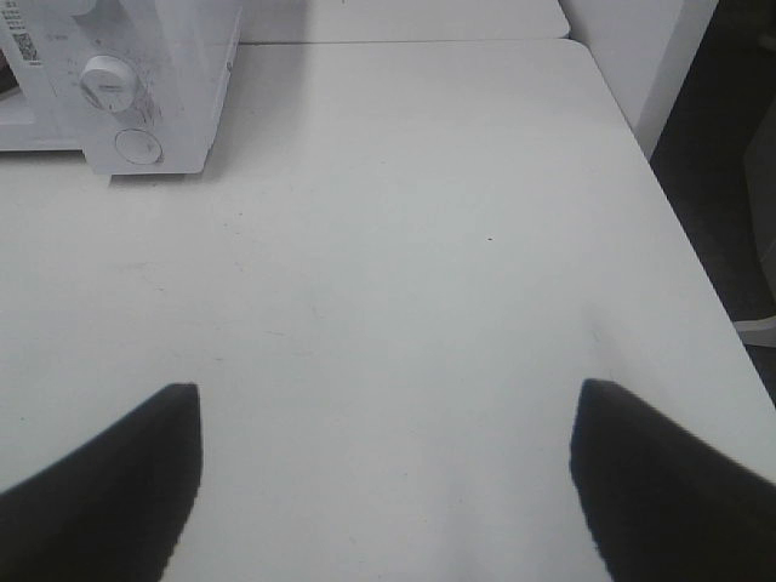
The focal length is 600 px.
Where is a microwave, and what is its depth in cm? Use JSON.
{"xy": [170, 73], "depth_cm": 44.7}
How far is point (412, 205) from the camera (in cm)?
52.1
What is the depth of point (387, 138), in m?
0.58
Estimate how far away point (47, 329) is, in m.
0.43
